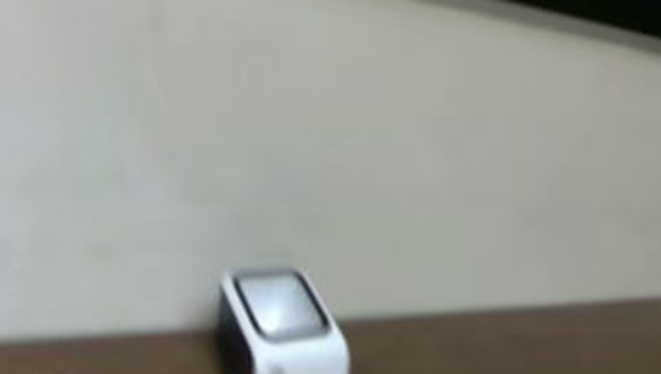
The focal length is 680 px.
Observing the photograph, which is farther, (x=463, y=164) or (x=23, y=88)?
(x=463, y=164)

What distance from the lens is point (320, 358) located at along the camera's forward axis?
57.4 centimetres

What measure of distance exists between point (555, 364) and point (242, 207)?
1.278 feet

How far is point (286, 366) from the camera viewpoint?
0.559 metres

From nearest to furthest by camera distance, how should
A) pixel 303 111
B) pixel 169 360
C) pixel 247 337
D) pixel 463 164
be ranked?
pixel 247 337
pixel 169 360
pixel 303 111
pixel 463 164

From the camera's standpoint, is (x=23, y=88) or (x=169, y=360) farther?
(x=169, y=360)

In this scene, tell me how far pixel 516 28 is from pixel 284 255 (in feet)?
1.202

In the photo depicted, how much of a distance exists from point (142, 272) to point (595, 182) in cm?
58.5

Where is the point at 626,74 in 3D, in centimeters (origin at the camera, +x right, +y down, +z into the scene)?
(39.0, -14.8, 85.5)

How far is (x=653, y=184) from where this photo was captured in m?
0.937

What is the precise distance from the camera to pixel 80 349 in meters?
0.629

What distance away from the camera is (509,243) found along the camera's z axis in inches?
33.44

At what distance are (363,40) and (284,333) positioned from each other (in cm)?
30.1

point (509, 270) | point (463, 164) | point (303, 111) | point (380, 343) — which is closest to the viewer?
point (303, 111)

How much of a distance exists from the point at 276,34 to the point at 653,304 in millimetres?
714

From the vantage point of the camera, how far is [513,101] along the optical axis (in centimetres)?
79.0

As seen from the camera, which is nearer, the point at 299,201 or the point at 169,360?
the point at 169,360

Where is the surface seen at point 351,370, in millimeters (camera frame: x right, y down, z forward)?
(22, 179, 666)

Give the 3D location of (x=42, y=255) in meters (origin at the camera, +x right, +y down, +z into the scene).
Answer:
(-0.251, 0.060, 0.623)

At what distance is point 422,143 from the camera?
0.752 m

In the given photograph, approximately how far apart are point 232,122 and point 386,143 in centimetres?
17.3

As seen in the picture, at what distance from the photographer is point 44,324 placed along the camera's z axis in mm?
640

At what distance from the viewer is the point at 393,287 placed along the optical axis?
0.792m
